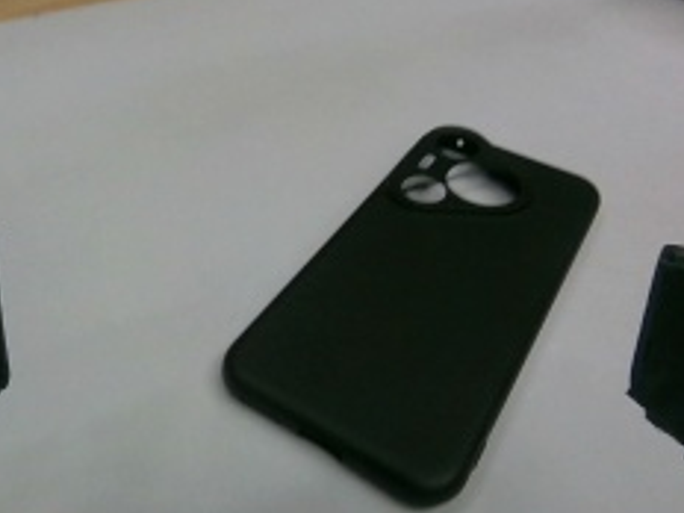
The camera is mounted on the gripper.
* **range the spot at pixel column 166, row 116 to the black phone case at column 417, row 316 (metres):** 0.16
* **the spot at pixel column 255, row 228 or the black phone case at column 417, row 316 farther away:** spot at pixel column 255, row 228
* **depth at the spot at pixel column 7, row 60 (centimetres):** 33
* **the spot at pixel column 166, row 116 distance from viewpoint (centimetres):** 30
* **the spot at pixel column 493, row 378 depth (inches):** 8
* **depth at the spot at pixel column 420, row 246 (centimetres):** 24
